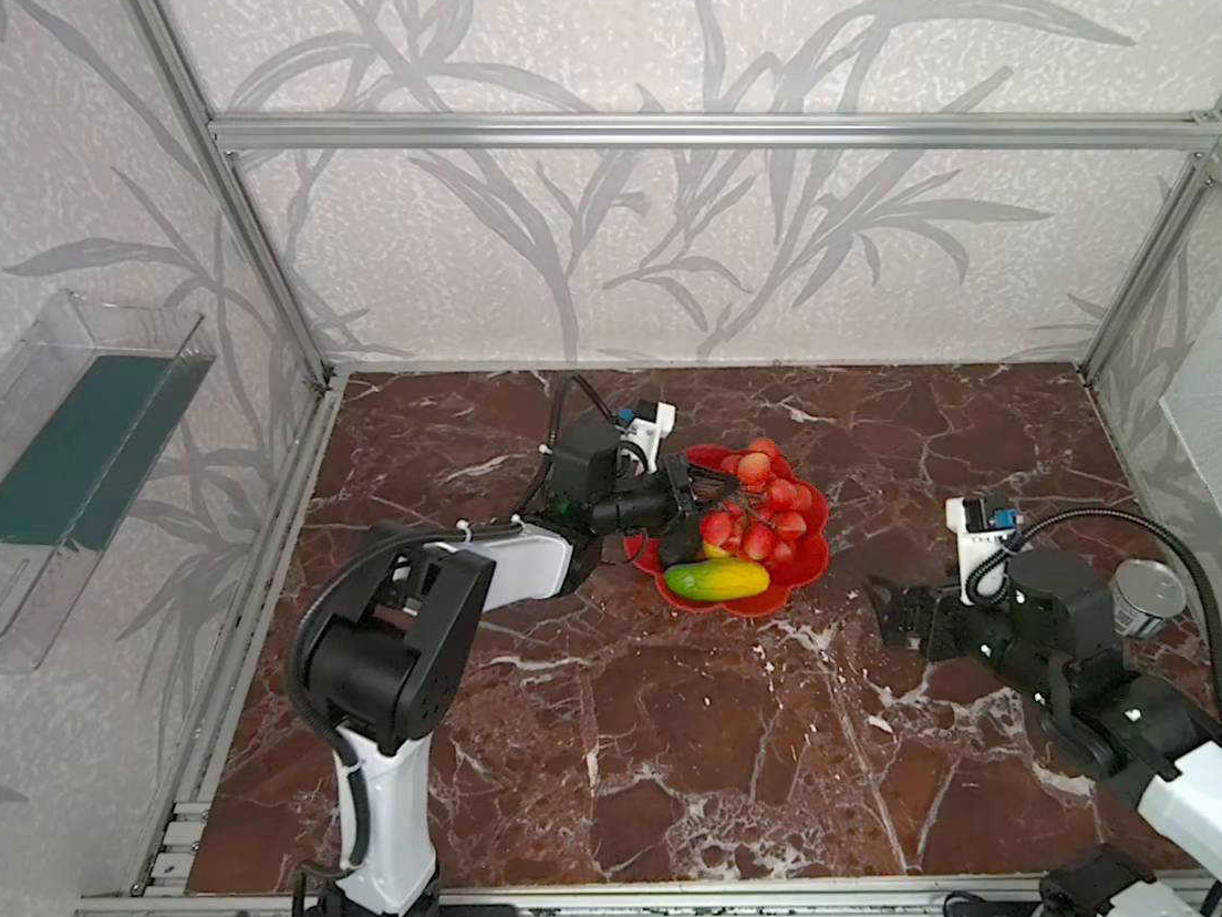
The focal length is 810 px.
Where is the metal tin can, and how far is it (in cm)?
(1143, 590), 94.0 cm
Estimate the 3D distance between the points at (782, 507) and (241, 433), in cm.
71.9
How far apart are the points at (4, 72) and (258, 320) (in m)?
0.450
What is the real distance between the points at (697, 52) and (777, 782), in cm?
80.5
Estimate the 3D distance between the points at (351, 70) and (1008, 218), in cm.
84.2
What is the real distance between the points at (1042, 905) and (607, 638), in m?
0.501
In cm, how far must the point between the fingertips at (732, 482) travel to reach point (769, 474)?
4.3
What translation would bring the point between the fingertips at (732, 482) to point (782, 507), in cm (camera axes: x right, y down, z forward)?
5.6, 2.9, -0.2
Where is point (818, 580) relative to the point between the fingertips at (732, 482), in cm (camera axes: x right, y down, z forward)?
10.4, 11.8, 3.5
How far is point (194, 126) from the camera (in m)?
0.931
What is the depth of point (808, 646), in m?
0.953
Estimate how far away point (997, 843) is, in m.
0.818
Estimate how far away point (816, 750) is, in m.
0.878
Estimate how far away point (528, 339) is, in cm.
124.5
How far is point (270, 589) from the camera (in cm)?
102.1
